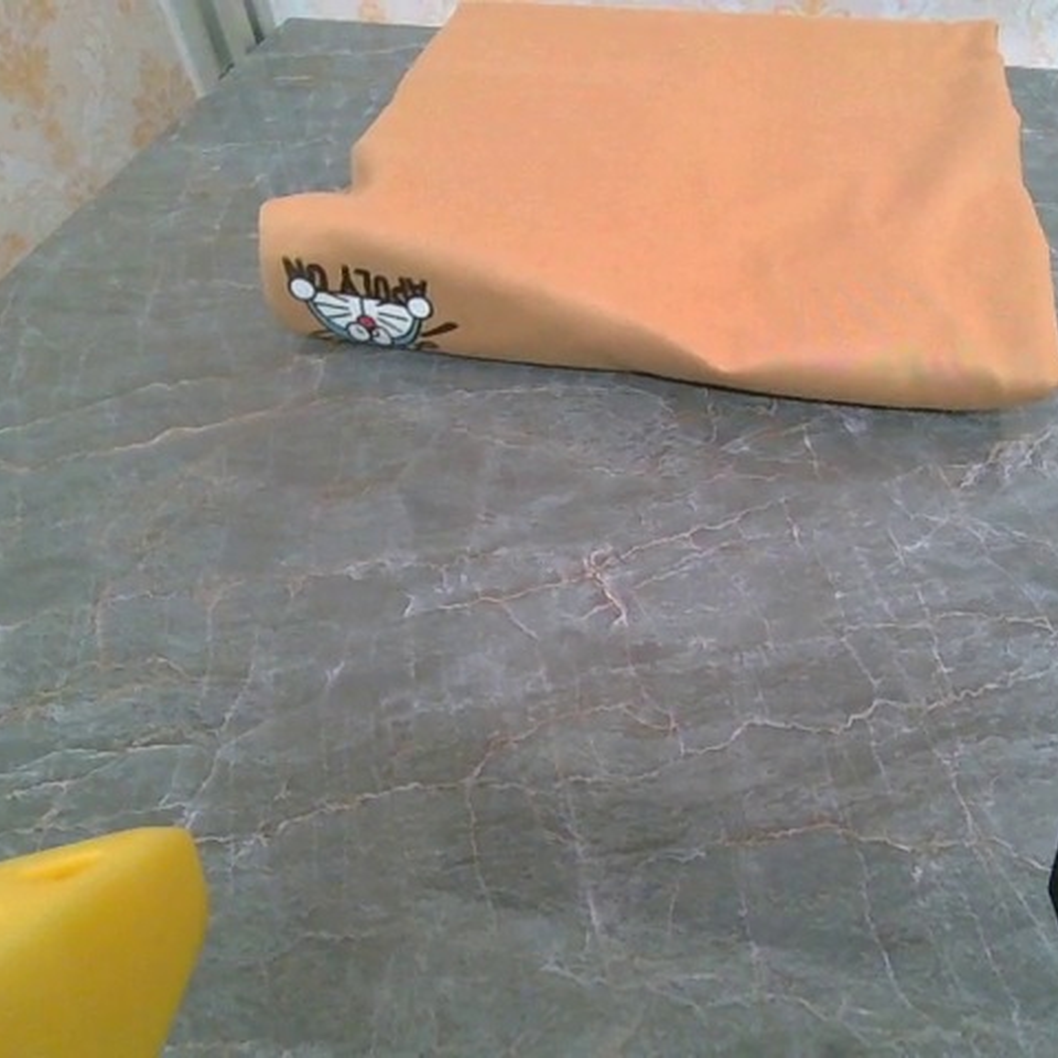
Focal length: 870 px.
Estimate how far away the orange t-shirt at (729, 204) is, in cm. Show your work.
Actual size ≈ 19.5 cm
Edge pixels: (348, 186), (1037, 219)
Size in the image = √((1037 − 348)² + (219 − 186)²) = 690 px
Depth = focal length × actual size / size in the image = 870 × 19.5 / 690 = 24.6 cm
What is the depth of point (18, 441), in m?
0.237
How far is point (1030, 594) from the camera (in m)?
0.197
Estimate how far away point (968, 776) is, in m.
0.170
